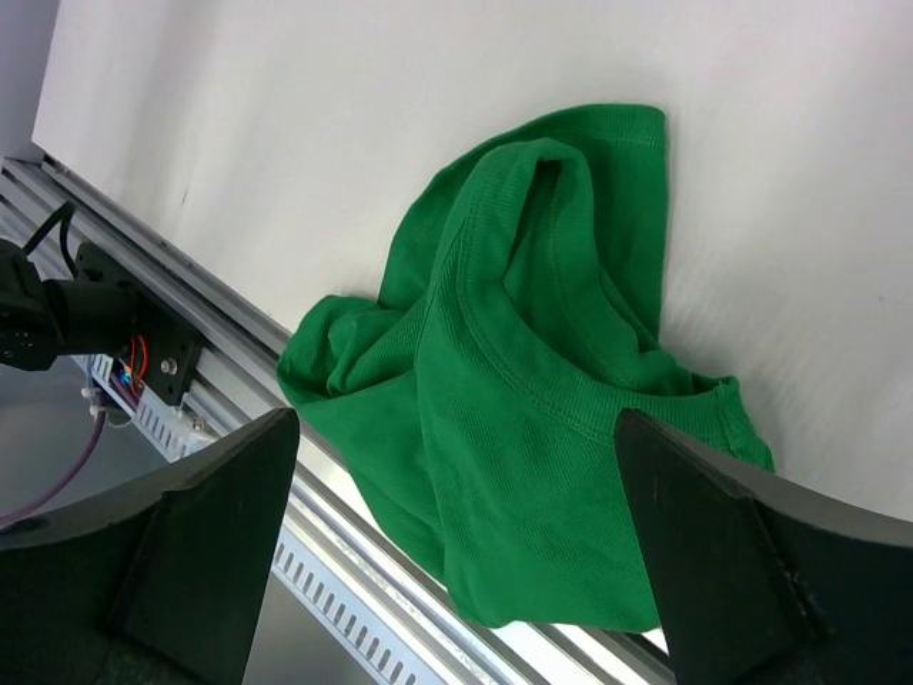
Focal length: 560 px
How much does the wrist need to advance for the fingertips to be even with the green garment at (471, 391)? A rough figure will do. 0.07 m
